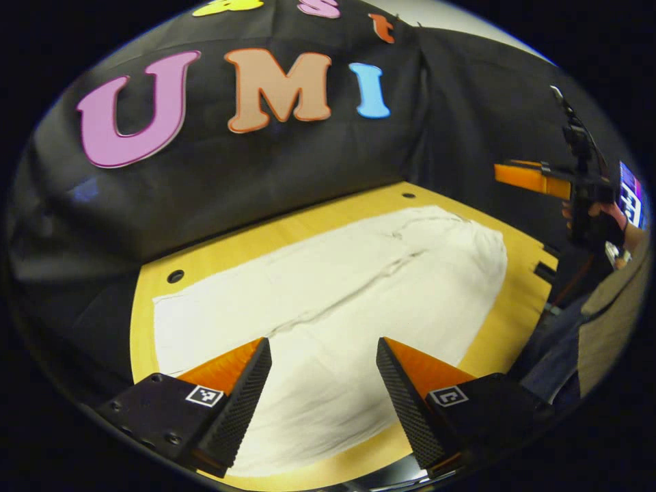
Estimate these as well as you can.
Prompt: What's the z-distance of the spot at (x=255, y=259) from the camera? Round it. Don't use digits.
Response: forty-seven centimetres

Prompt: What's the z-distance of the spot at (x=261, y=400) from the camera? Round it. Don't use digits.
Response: twenty-one centimetres

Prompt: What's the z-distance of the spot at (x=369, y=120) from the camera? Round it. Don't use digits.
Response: fifty-eight centimetres

